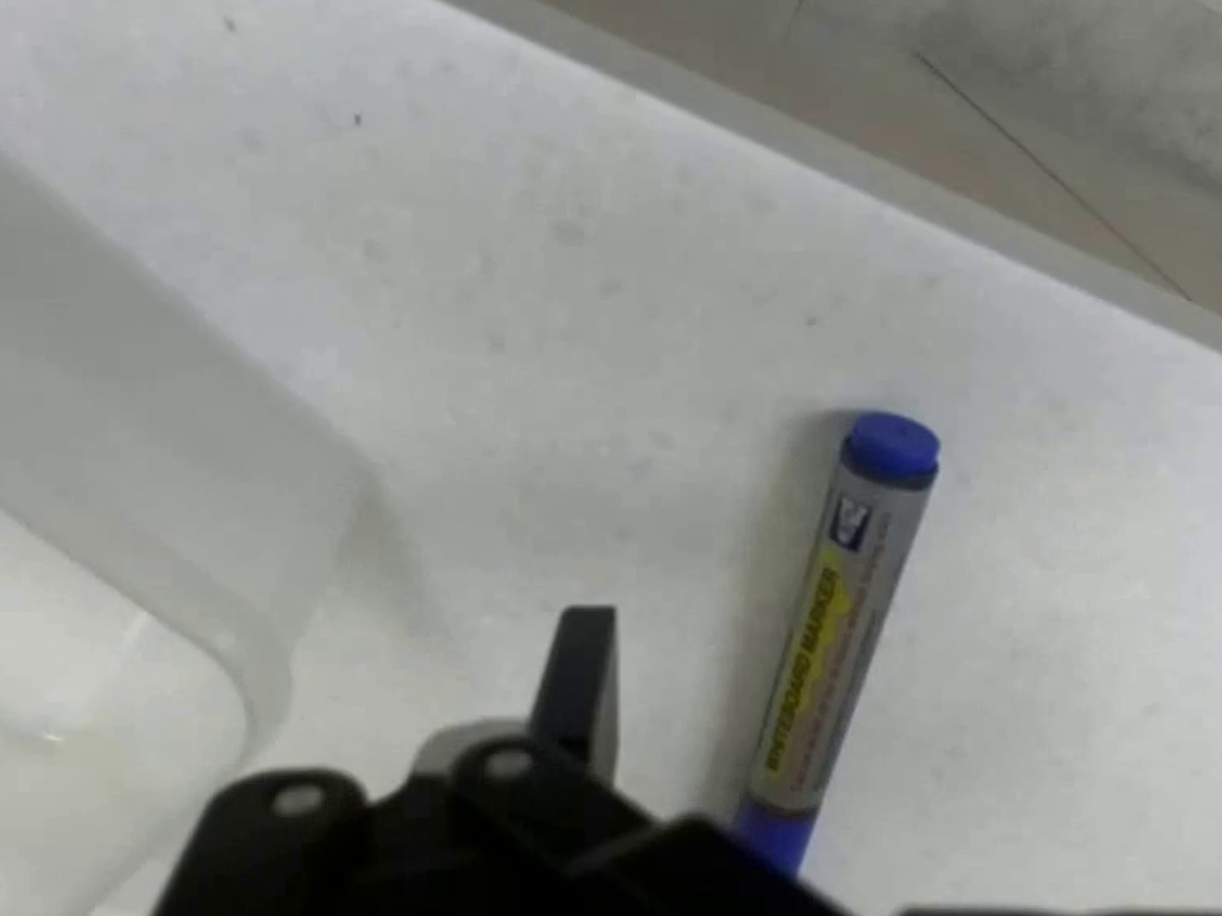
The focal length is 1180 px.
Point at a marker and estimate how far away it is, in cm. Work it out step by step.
Location: (887, 467)
Edges: (792, 626), (871, 654)
Apparent span = sqrt((871 - 792)**2 + (654 - 626)**2) = 84 px
Actual span ~ 1.7 cm
Distance = focal length * actual span / apparent span = 1180 * 1.7 / 84 = 23.9 cm
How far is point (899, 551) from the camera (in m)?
0.230
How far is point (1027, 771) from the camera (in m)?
0.280
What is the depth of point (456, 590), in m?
0.251
